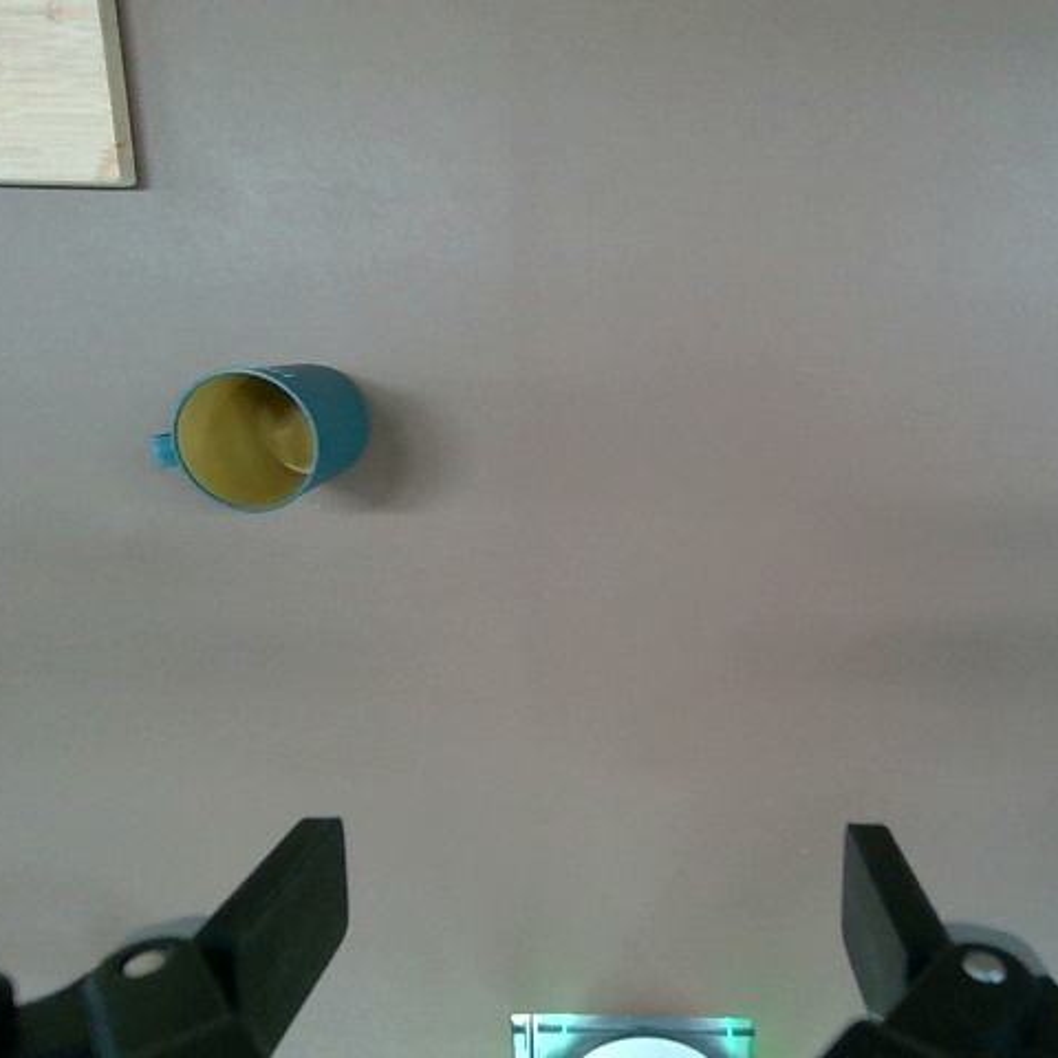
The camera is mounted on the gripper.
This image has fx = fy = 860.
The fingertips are 42.6 centimeters off the table.
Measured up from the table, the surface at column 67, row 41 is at 1.6 centimeters.
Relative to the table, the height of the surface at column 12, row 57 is 1.6 centimeters.
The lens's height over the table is 57.0 centimeters.
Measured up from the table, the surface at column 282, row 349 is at 0.0 centimeters.
